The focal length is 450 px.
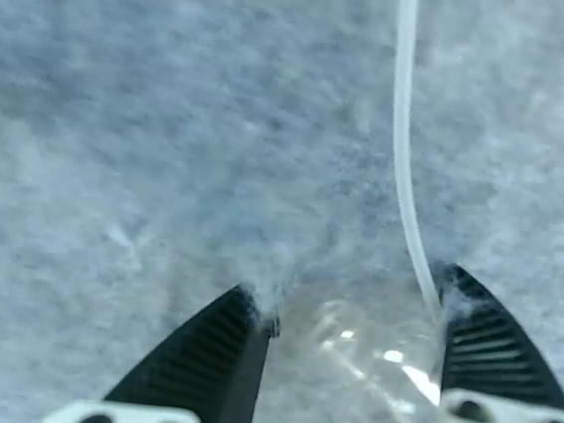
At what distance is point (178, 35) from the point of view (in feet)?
0.329

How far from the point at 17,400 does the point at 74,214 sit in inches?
3.77

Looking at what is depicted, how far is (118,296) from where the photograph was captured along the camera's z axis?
0.141 m

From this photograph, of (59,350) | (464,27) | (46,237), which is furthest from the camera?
(59,350)

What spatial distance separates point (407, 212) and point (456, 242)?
1.5 centimetres

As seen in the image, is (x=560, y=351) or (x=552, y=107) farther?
(x=560, y=351)

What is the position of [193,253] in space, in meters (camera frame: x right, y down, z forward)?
(-0.025, 0.012, 0.129)

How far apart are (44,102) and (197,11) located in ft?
0.153

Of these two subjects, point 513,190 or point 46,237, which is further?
point 46,237

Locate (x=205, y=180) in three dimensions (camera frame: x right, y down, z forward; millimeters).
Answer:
(-20, -8, 117)

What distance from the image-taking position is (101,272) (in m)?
0.138

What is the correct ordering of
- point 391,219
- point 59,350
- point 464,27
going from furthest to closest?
point 59,350 → point 391,219 → point 464,27

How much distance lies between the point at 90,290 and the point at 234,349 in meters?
0.061

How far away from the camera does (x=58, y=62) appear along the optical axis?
0.108 m

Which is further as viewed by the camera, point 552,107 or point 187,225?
point 187,225

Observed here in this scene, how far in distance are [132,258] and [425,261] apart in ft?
0.272

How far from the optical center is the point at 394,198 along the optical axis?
0.363ft

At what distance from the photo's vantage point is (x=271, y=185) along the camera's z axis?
4.50 inches

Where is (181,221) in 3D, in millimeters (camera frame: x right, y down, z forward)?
(-28, 3, 124)

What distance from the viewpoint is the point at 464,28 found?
0.090 meters

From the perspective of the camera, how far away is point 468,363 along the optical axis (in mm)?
91

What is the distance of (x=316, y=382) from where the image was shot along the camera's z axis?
0.146 meters

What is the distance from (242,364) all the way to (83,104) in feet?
0.241
